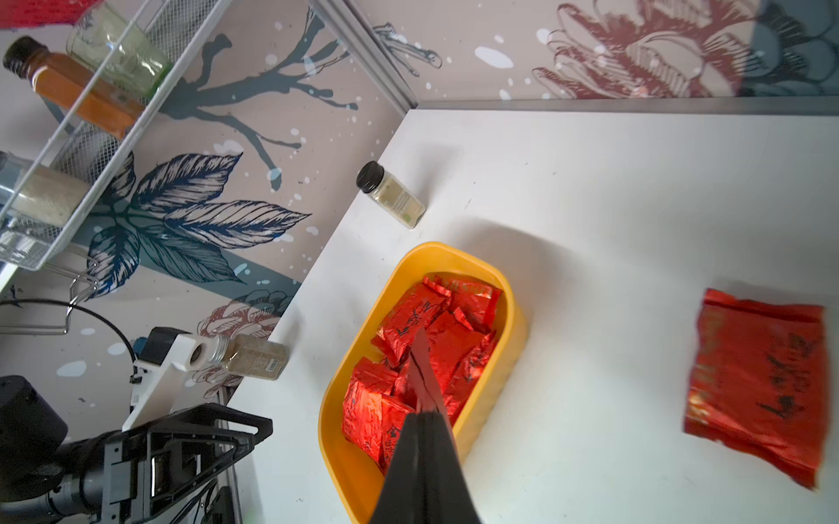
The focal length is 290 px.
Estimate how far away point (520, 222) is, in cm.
34.8
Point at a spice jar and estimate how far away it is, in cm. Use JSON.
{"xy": [377, 182], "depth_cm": 39.7}
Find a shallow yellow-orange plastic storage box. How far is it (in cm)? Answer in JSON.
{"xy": [356, 477], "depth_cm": 29.6}
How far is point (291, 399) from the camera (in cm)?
48.2
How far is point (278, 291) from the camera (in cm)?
65.6
